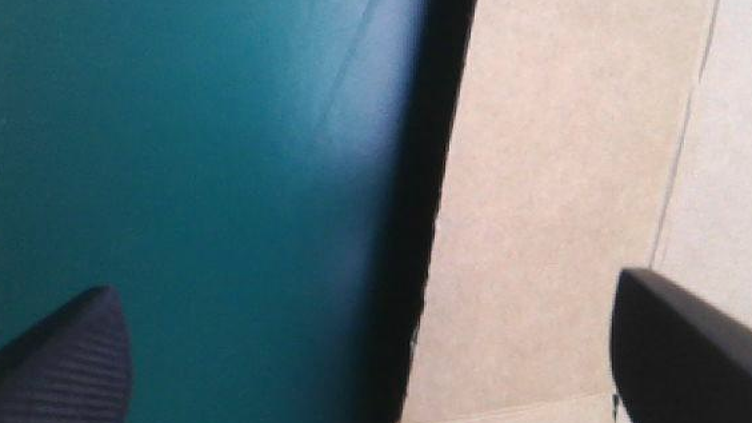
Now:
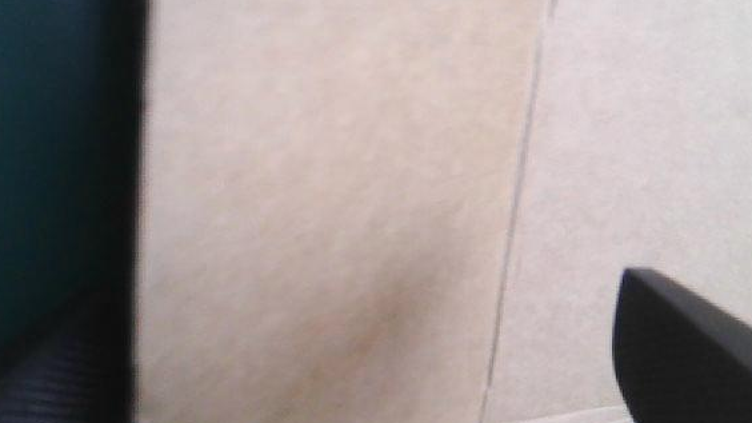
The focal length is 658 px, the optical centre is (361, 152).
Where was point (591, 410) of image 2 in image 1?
hidden
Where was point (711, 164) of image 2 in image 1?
out of view
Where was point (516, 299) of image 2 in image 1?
hidden
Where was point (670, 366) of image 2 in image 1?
on the gripper
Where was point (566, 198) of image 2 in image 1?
[706, 211]
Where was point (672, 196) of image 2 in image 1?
out of view
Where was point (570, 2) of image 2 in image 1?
[715, 68]
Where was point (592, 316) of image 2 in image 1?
hidden
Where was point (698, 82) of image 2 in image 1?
out of view
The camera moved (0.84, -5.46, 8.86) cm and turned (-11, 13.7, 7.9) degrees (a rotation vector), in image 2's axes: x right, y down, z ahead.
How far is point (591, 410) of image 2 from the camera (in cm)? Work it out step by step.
Same point in image 1: hidden, so can't triangulate
Depth by eye ~ 20.7 cm
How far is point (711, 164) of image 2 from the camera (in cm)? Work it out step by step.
Same point in image 1: out of view, so can't triangulate
Depth by eye ~ 20.2 cm
